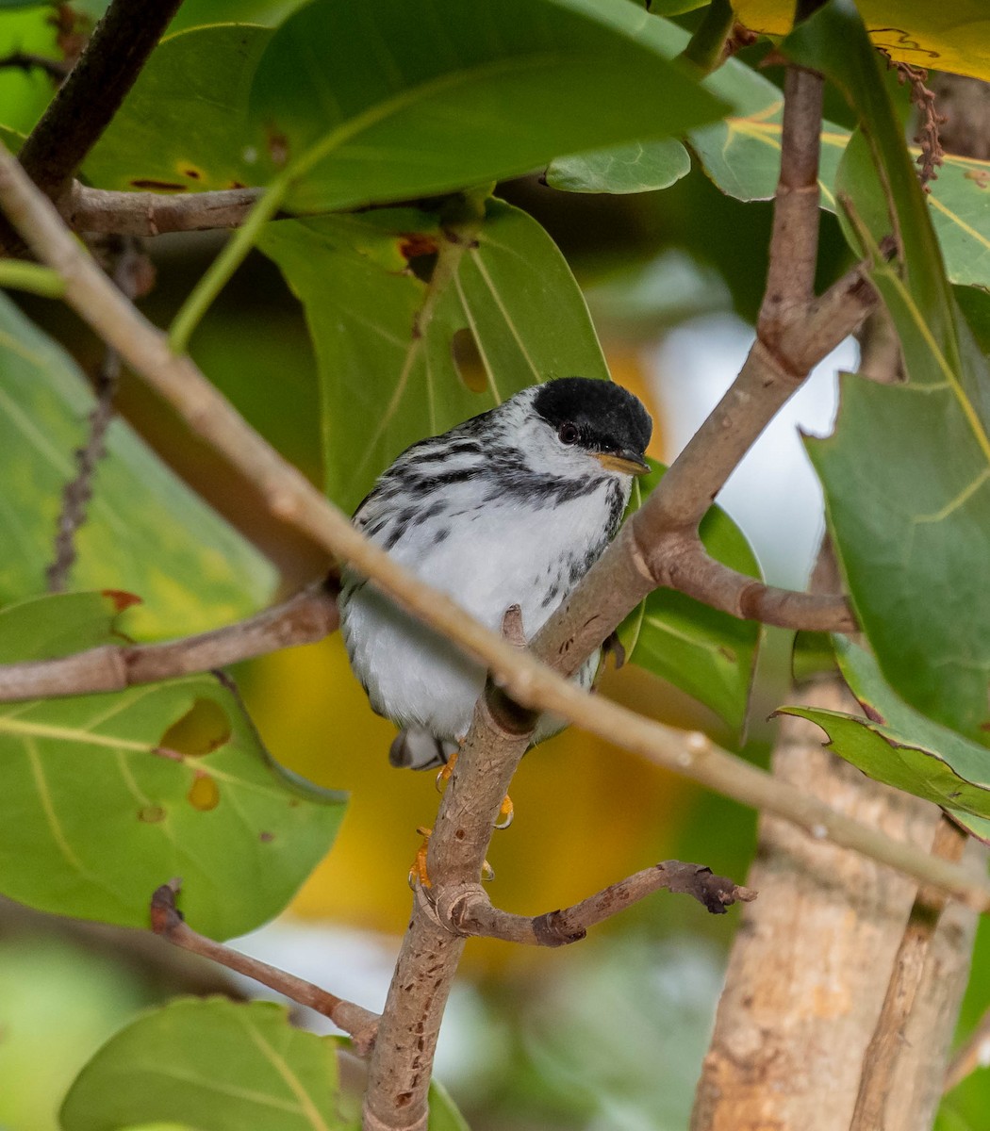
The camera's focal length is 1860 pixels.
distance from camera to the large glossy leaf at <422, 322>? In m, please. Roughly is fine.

0.36

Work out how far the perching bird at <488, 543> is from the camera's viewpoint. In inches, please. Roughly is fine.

14

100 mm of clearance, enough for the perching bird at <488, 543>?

Yes

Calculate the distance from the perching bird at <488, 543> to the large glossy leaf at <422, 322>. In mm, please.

46

